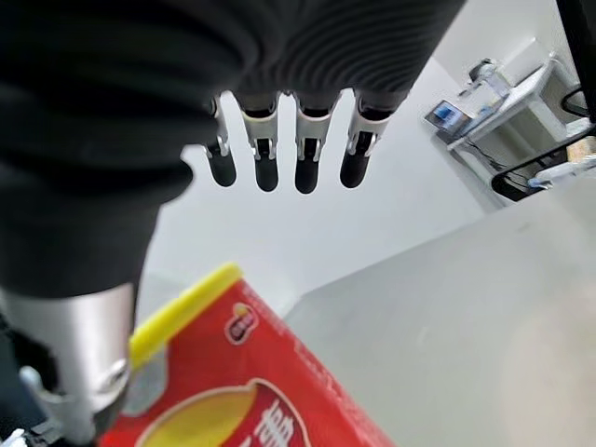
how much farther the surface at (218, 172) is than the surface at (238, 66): 0.122 meters
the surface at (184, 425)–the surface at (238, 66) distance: 0.135 meters
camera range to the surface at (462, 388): 0.254 meters
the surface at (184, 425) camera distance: 0.125 meters
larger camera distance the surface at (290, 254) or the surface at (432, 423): the surface at (290, 254)
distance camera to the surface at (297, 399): 0.137 meters
